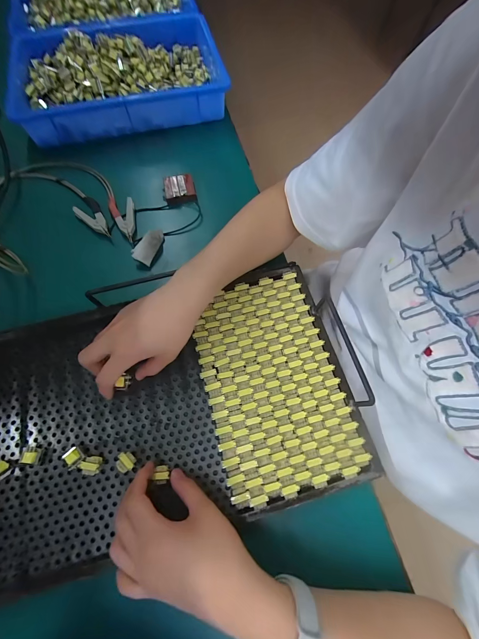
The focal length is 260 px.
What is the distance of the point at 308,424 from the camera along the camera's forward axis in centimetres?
29.8

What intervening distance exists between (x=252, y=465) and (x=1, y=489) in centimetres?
27.1

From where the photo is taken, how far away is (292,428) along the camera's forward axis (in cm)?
29.7

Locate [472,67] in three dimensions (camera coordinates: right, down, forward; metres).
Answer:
(0.138, -0.149, 0.162)

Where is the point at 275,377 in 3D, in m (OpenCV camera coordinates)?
(0.043, 0.071, 0.317)

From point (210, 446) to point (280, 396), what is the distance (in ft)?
0.326

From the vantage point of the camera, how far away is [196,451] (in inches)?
11.74

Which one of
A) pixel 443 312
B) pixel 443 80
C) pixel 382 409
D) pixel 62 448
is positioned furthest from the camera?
pixel 382 409

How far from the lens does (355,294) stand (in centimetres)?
34.9

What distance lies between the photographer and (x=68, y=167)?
46.3cm

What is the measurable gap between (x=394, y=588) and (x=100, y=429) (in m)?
0.343

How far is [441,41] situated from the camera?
0.178m

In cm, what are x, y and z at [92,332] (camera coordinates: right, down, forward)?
(-19.2, 1.8, 34.0)

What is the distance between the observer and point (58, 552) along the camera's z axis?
0.258m

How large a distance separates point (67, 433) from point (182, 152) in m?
0.475

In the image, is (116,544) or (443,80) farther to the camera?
(116,544)

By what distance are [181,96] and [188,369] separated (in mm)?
458

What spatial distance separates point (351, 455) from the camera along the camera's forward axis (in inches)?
11.36

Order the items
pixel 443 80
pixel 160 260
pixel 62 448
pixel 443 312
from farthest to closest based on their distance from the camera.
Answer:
pixel 160 260 > pixel 62 448 > pixel 443 312 > pixel 443 80

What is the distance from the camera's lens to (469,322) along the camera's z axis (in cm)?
21.6

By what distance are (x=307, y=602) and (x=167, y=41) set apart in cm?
91.0

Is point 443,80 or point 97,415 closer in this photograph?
point 443,80

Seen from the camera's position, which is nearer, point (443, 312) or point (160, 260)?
point (443, 312)
